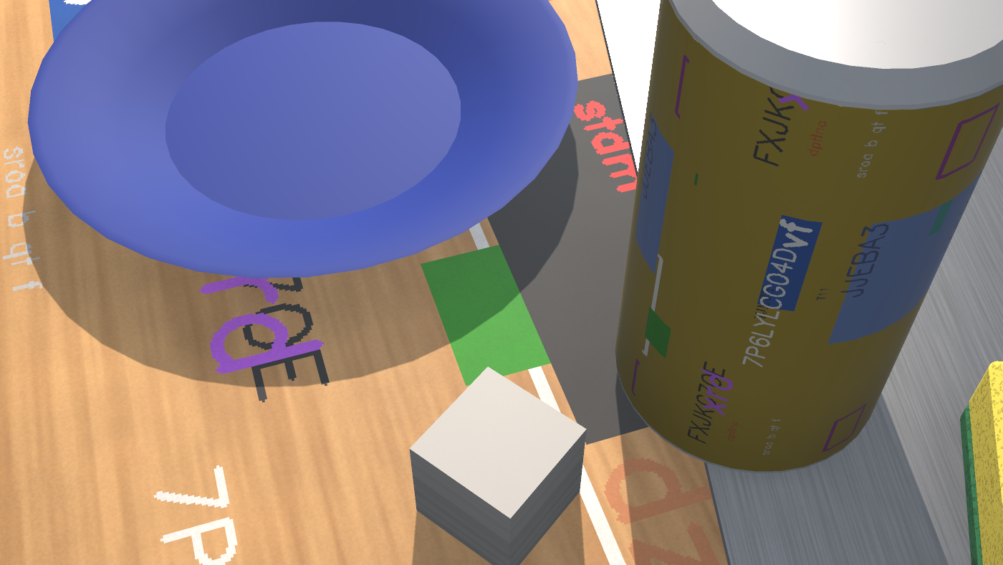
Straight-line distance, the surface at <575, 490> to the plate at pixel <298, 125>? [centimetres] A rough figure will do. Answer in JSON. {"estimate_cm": 15}
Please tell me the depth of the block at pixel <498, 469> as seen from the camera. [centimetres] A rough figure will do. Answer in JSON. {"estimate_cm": 24}
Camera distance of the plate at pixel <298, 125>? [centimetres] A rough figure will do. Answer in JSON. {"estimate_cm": 35}
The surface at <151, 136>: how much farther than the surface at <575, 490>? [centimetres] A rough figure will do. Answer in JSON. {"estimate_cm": 7}
